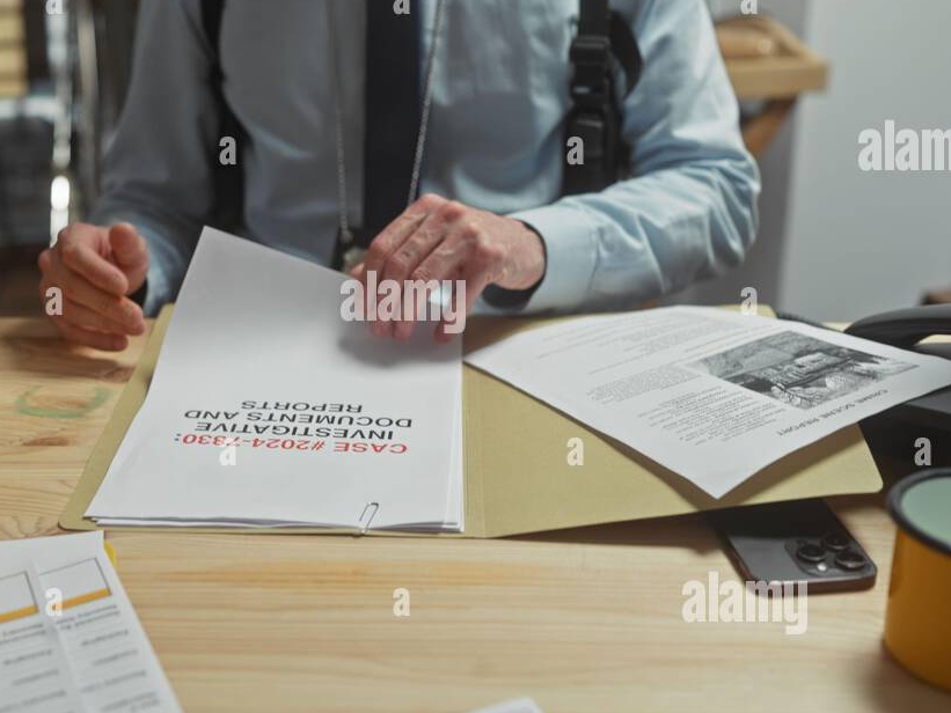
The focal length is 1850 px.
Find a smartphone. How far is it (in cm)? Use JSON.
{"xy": [795, 545], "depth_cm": 87.2}
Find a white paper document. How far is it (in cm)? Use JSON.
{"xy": [710, 383], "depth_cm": 98.0}
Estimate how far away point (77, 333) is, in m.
1.121
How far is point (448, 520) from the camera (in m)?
0.892
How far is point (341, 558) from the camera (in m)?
0.872
